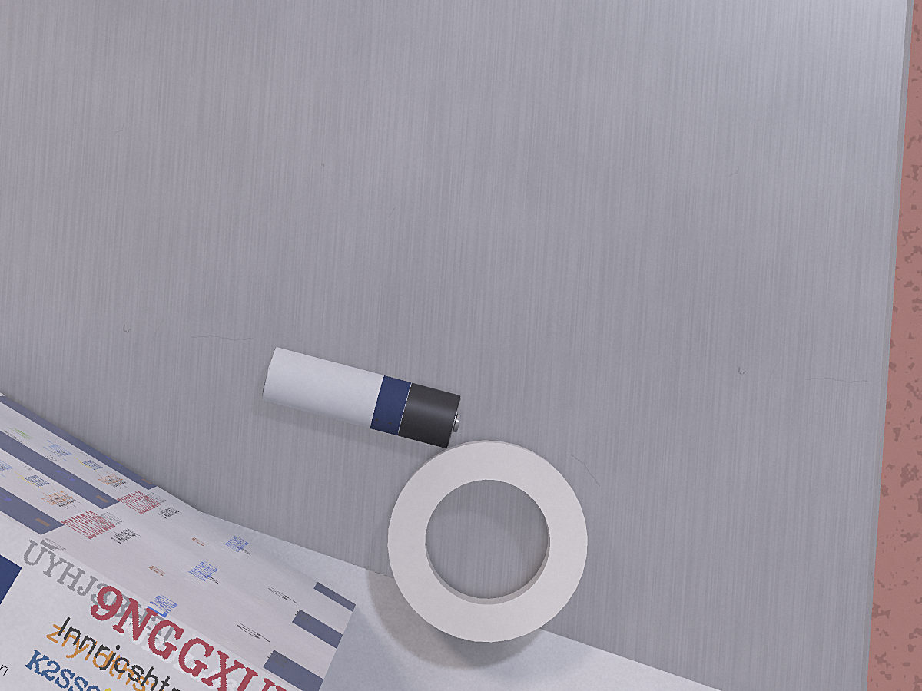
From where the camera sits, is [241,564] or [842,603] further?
[842,603]

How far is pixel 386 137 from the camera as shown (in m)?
0.771

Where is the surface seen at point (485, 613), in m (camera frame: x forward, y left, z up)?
(0.749, -0.006, -0.068)

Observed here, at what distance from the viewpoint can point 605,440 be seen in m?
0.771

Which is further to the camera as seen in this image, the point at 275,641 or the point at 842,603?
the point at 842,603

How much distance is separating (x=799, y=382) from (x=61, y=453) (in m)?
0.195

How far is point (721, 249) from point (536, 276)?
0.161 feet

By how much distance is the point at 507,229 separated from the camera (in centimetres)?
77.1

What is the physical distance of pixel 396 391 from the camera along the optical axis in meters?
0.758

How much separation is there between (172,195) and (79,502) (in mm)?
152

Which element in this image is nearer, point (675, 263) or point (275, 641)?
point (275, 641)

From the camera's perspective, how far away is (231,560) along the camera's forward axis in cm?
70.1

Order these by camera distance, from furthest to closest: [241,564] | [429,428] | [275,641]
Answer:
[429,428], [241,564], [275,641]

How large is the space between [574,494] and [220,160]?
0.421ft

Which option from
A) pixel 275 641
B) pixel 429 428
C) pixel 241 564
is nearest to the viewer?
pixel 275 641

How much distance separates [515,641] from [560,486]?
47 mm

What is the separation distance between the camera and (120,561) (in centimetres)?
58.4

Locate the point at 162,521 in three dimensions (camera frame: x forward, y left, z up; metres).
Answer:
(0.695, 0.071, -0.042)

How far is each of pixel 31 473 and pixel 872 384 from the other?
24.1cm

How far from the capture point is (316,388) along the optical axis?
75.6 cm

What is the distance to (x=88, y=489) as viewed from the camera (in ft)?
2.204

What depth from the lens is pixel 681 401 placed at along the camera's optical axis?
771 mm

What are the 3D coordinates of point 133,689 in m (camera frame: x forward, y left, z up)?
(0.550, 0.061, -0.065)
